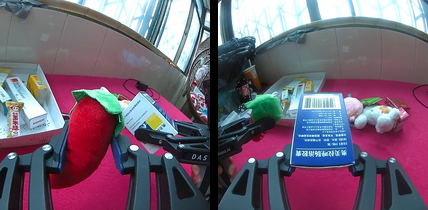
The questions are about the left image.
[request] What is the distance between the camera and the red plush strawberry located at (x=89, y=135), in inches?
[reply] 3.5 in from the camera.
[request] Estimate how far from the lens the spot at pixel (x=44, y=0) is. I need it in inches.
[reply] Estimated at 9.8 in.
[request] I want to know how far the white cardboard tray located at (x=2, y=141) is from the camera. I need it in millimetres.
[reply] Looks like 123 mm.
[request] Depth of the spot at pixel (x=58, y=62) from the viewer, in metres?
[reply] I'd estimate 0.423 m.
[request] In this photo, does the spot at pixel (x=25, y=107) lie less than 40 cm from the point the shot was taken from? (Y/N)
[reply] Y
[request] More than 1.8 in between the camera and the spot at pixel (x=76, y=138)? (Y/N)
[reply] Y
